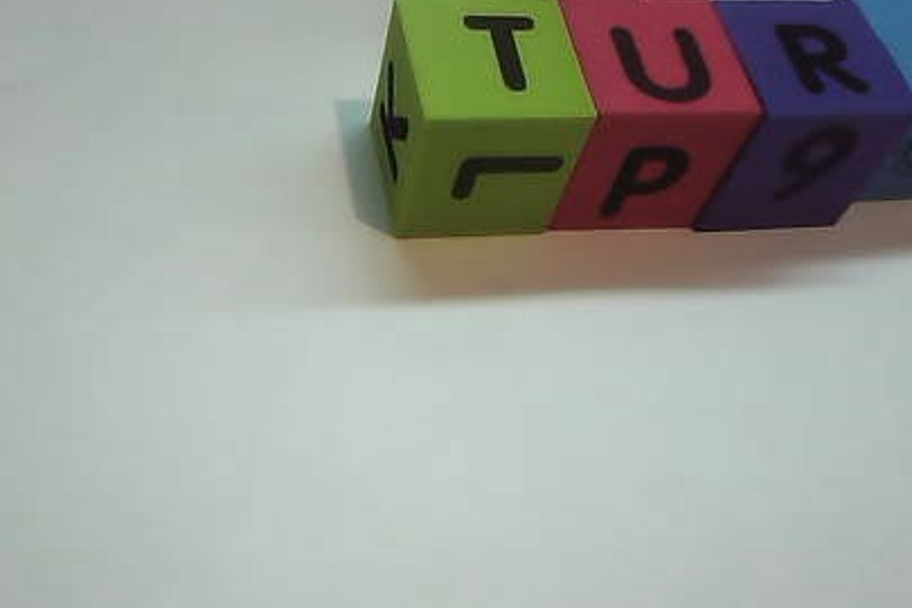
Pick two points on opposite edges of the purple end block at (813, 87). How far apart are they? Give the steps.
Real size: about 6.9 cm
Opposite edges: (800, 227), (822, 3)
Size in the image = sqrt((822 - 800)^2 + (227 - 3)^2) = 225 px
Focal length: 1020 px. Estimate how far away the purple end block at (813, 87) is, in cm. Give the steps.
Distance = focal length * real size / size in the image = 1020 * 6.9 / 225 = 31.3 cm
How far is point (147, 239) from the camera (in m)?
0.30
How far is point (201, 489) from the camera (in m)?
0.26
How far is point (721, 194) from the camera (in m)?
0.32
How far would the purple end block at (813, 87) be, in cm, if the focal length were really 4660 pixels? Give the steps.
Distance = focal length * real size / size in the image = 4660 * 6.9 / 225 = 142.9 cm
